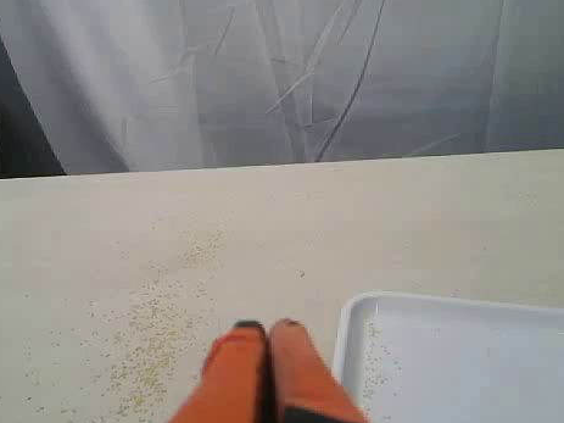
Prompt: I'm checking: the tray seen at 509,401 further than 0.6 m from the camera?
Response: No

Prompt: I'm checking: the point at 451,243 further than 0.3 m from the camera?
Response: Yes

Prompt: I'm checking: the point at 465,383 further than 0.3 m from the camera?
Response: Yes

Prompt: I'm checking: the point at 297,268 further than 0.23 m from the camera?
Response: Yes

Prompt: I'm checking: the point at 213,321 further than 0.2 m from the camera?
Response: Yes

